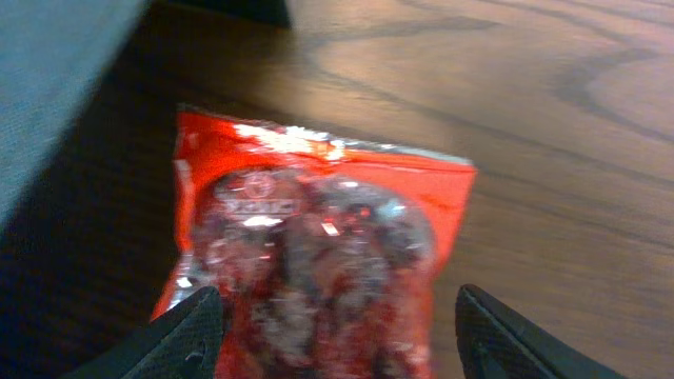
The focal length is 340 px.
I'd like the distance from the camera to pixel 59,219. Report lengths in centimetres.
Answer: 14.5 centimetres.
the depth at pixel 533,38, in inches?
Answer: It's 6.7 inches away.
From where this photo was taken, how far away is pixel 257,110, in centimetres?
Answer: Approximately 16.0 centimetres.
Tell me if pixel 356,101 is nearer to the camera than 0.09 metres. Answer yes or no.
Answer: no
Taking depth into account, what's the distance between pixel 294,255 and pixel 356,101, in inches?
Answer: ~3.5 inches
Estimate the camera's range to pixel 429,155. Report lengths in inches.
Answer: The camera is 5.9 inches from pixel 429,155.
